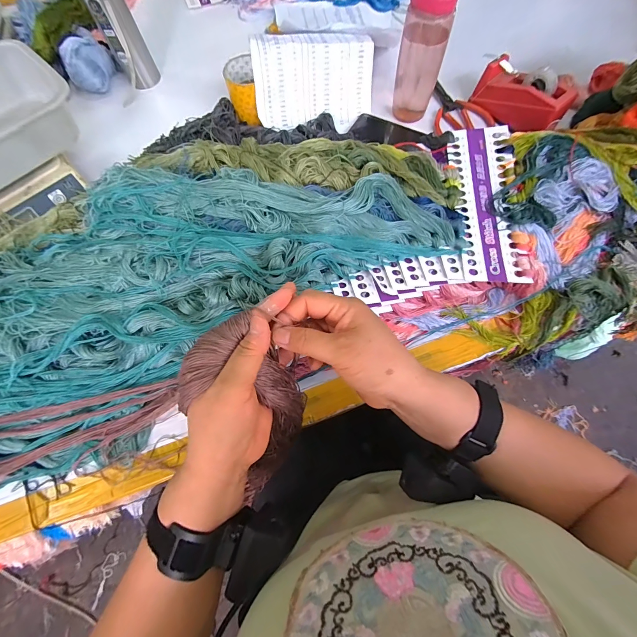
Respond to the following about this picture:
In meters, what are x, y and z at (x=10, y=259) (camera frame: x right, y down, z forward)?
(-0.386, -0.074, 0.390)

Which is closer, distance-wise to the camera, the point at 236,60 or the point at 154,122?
the point at 236,60

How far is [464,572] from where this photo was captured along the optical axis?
0.193 m

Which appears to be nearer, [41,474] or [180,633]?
[180,633]

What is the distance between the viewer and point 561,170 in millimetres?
412

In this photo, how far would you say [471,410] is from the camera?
25.6cm

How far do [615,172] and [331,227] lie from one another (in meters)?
0.383

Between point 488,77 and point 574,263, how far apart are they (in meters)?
0.368

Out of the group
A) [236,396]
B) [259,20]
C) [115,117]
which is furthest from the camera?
[259,20]

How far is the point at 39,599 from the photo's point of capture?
848 mm

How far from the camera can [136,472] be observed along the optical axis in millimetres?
371

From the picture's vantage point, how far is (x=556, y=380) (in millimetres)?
1034

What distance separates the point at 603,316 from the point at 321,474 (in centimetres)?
47.1

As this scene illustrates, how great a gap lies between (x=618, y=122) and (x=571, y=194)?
8.46 inches

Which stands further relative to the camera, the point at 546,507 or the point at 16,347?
the point at 16,347

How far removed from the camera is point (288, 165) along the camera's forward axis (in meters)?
0.425

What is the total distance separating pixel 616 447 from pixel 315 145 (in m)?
1.240

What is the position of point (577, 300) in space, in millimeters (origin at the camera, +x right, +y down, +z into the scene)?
(344, -24, 414)

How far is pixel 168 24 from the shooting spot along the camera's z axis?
71.0 centimetres

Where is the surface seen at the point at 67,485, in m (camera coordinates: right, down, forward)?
(-0.300, 0.199, 0.371)

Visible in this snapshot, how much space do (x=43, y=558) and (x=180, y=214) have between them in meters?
0.675

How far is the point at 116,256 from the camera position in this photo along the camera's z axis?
36.6cm

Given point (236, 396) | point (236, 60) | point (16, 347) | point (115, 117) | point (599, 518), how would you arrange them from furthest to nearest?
point (115, 117) > point (236, 60) > point (16, 347) > point (599, 518) > point (236, 396)
